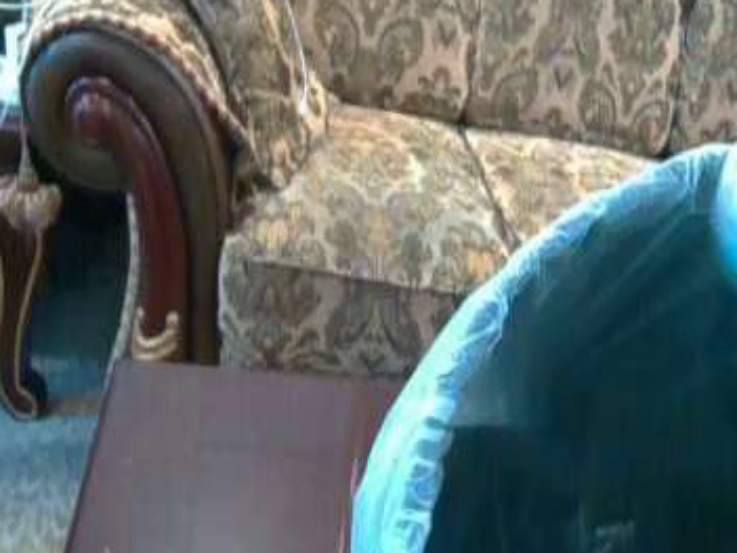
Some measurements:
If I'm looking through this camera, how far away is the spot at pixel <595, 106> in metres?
~1.71 m.
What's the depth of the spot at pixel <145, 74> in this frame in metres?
~1.07 m.
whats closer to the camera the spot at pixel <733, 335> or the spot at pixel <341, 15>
The spot at pixel <733, 335>.
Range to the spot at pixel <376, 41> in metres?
~1.61 m.
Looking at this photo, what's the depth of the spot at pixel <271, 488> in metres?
~0.65 m.
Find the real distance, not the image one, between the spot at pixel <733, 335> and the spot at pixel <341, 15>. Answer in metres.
~1.40 m.
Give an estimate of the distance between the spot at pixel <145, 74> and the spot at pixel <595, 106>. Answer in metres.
~1.11 m.
